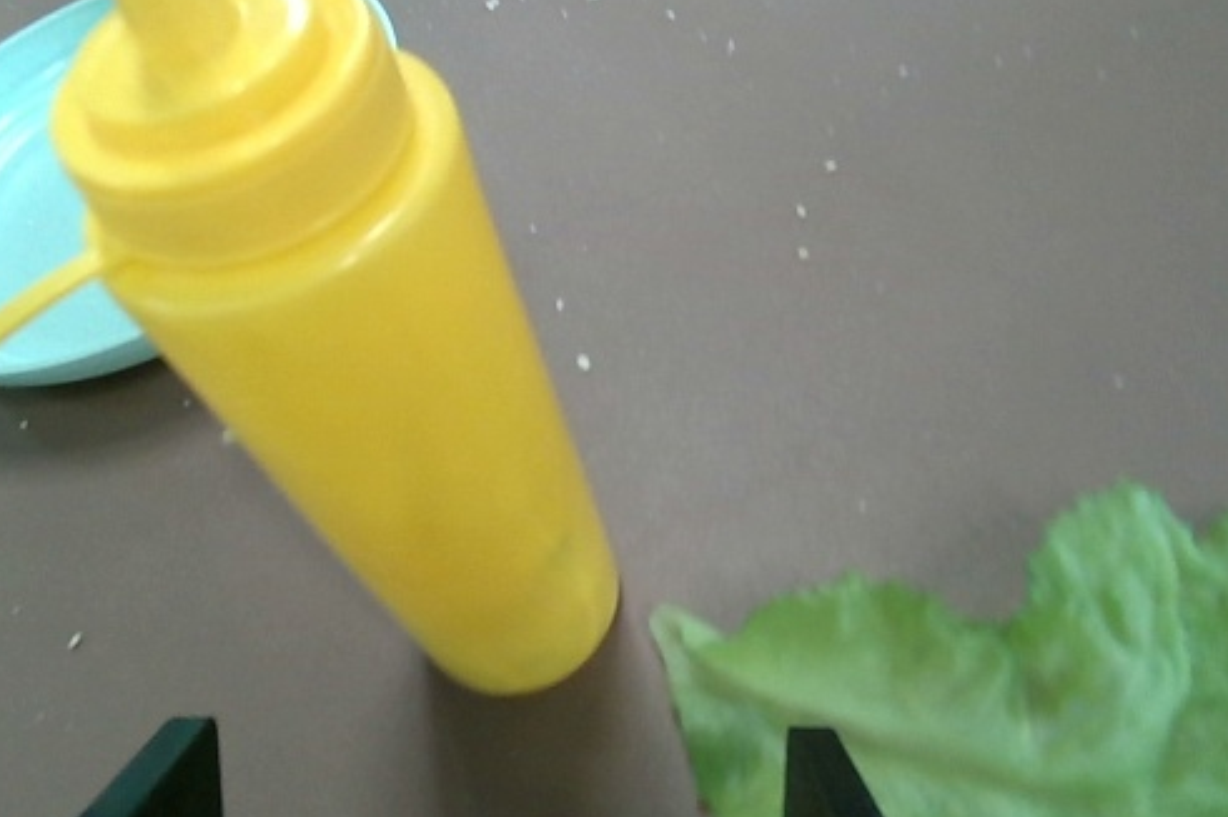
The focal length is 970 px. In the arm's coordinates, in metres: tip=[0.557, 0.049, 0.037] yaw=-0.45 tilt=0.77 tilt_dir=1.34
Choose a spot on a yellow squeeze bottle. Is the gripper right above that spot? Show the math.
Yellow squeeze bottle: at (294, 234)
Going straight down, the gripper lands at: (567, 807)
Gap right in the image ≈ 0.003 m
Gap up in the image ≈ 0.025 m
Image right, in the arm's axes = (cos(yaw), sin(yaw)) = (cos(-0.45), sin(-0.45)) = (0.900, -0.435)
Image up, in the arm's axes = (-sin(yaw), cos(yaw)) = (0.435, 0.900)
Move = gap right × image right + gap up × image up = 0.003 × (0.900, -0.435) + 0.025 × (0.435, 0.900) = (0.014, 0.021) m
Target = tip + move = (0.557, 0.049) + (0.014, 0.021) = (0.571, 0.070) m
Length of the move = √(0.014² + 0.021²) = 0.025 m
Lined up (within 0.02 m)? 0.025 ≥ 0.02, so no
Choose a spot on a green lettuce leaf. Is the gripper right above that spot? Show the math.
Green lettuce leaf: at (1151, 735)
Going straight down, the gripper lands at: (567, 807)
Gap right in the image ≈ 0.110 m
Gap up in the image ≈ 0.002 m
Image right, in the arm's axes = (cos(yaw), sin(yaw)) = (cos(-0.45), sin(-0.45)) = (0.900, -0.435)
Image up, in the arm's axes = (-sin(yaw), cos(yaw)) = (0.435, 0.900)
Move = gap right × image right + gap up × image up = 0.110 × (0.900, -0.435) + 0.002 × (0.435, 0.900) = (0.100, -0.046) m
Target = tip + move = (0.557, 0.049) + (0.100, -0.046) = (0.657, 0.003) m
Length of the move = √(0.100² + (-0.046)²) = 0.110 m
Lined up (within 0.02 m)? 0.110 ≥ 0.02, so no
